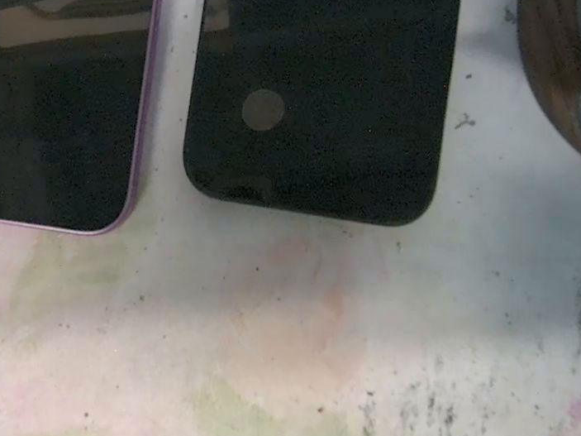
* **the surface at (212,57) camera depth:** 15.8 centimeters
* **distance from camera to the surface at (311,333):** 16.6 centimeters
* **the surface at (562,424) depth:** 17.4 centimeters
* **camera-to-surface at (441,391) distance:** 17.0 centimeters
